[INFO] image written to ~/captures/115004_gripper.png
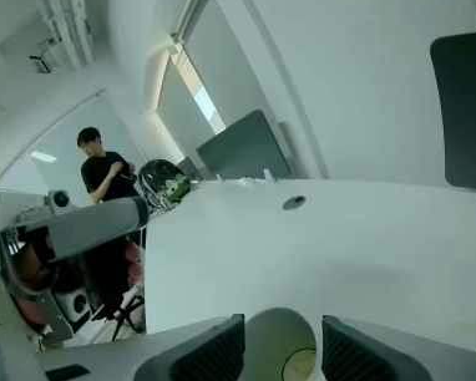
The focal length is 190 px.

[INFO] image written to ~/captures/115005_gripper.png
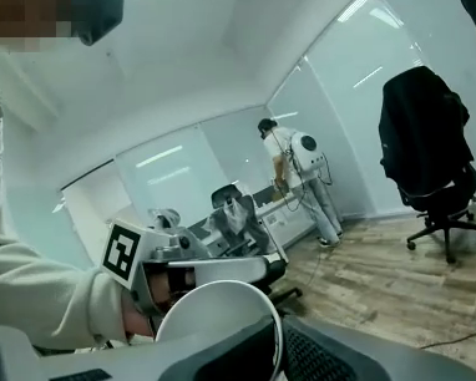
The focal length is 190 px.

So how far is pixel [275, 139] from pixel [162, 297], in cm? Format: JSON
{"result_cm": 201.7}
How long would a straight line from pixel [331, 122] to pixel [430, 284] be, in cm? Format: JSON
{"result_cm": 204.7}
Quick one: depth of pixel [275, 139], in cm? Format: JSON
{"result_cm": 201.2}
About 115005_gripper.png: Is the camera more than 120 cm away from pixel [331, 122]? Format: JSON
{"result": true}
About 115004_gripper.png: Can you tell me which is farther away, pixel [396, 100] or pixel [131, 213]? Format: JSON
{"result": "pixel [396, 100]"}
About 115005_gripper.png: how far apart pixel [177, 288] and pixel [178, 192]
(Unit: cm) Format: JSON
{"result_cm": 244.4}
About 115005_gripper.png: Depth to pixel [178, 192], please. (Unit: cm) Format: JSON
{"result_cm": 251.1}
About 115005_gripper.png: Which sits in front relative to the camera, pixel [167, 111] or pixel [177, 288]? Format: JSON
{"result": "pixel [177, 288]"}
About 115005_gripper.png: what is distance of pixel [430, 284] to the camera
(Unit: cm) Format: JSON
{"result_cm": 63.8}
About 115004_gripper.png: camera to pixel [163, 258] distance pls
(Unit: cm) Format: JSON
{"result_cm": 63.6}
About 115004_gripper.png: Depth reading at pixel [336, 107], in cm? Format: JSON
{"result_cm": 43.5}
